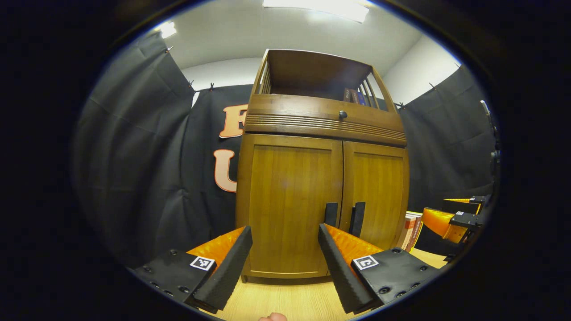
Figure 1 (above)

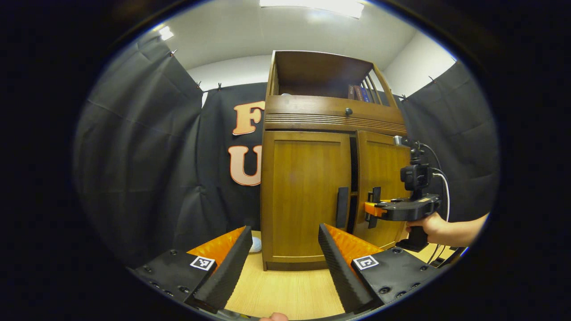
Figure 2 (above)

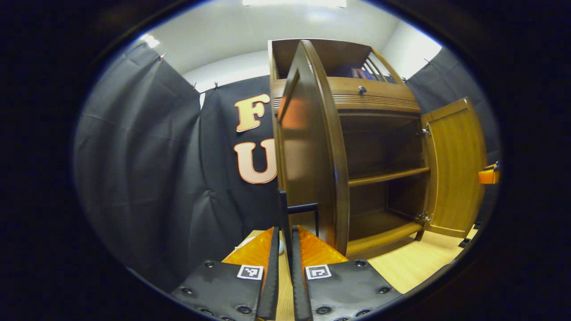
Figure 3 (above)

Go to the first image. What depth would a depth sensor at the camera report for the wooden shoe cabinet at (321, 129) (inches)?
15.8
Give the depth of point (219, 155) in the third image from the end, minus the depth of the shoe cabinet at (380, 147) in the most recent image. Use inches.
9.4
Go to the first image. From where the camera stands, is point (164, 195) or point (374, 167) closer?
point (374, 167)
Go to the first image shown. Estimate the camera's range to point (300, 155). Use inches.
15.3
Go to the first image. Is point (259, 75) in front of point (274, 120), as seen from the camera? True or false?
false
